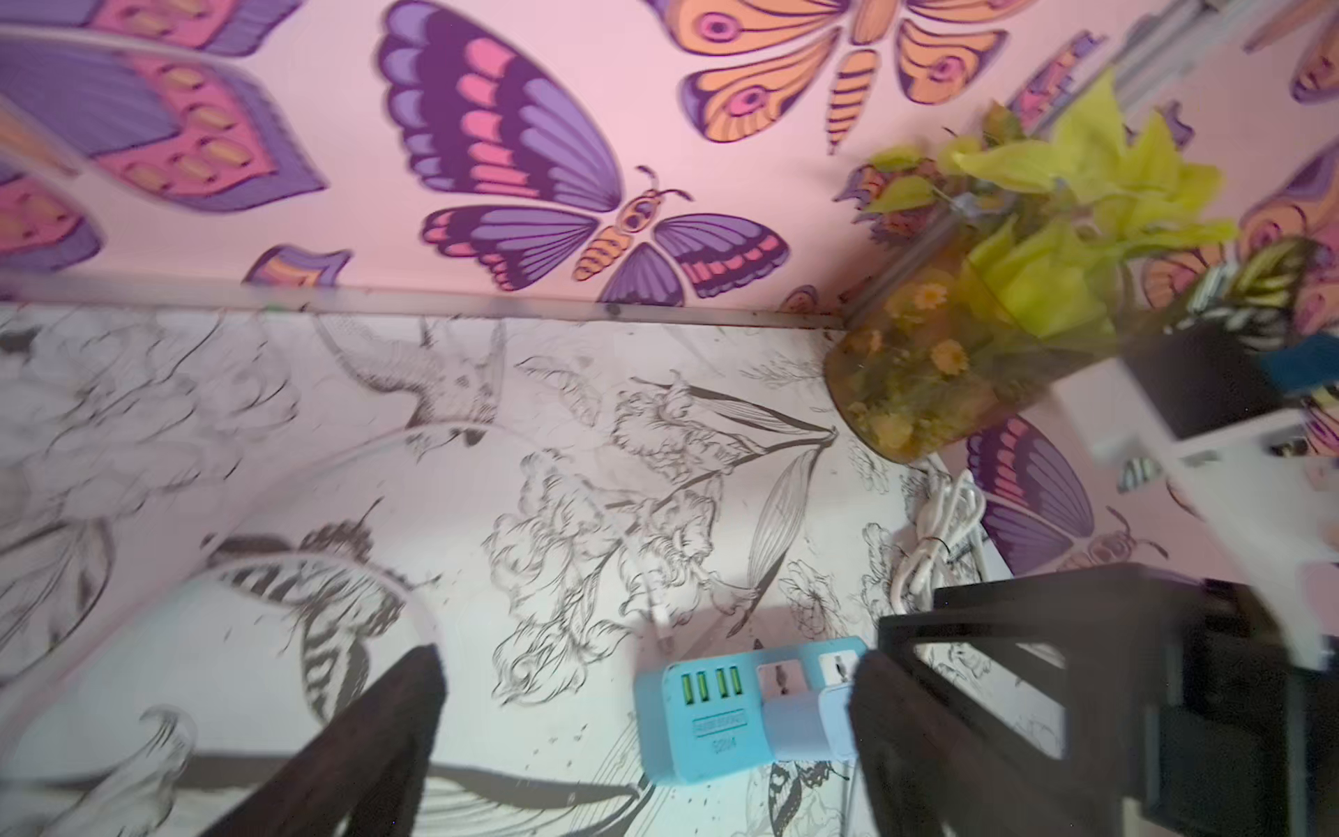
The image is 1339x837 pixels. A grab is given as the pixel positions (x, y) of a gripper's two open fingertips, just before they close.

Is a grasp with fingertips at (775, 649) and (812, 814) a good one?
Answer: Yes

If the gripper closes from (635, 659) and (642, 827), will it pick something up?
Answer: No

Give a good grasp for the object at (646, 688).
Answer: [[768, 642], [806, 825]]

